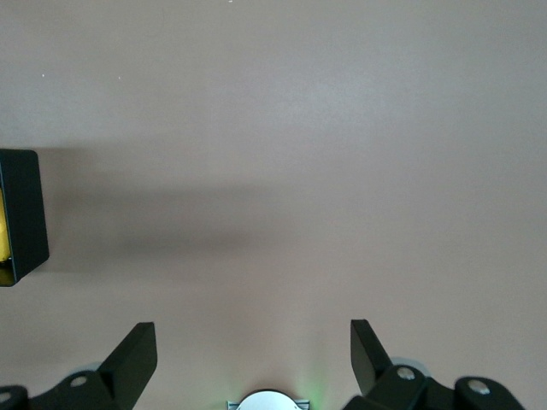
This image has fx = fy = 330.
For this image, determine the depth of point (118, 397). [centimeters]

11.6 centimeters

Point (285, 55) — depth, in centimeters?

58.5 centimeters

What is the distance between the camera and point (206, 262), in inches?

26.4 inches

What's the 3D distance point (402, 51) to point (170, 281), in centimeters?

62.4 centimeters

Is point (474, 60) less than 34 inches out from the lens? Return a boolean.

true

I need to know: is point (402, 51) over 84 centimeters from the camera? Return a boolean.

false

